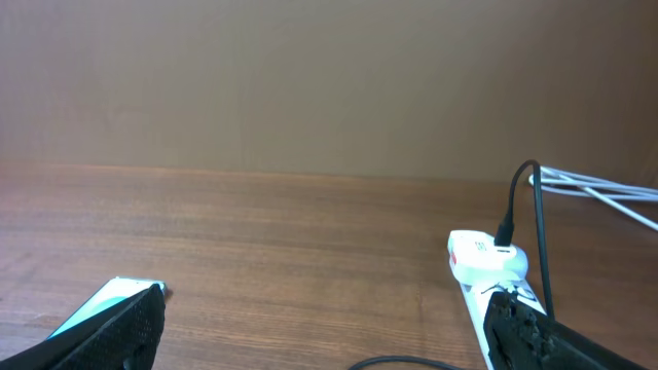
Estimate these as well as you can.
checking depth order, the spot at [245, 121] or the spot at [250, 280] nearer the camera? The spot at [250, 280].
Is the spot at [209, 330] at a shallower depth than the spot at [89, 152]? Yep.
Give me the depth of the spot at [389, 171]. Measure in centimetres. 63.8 centimeters.
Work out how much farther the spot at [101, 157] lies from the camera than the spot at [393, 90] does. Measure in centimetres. 11.1 centimeters.
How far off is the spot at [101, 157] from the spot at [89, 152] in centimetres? 2.5 centimeters.
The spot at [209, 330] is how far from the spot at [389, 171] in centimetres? 43.0 centimeters.
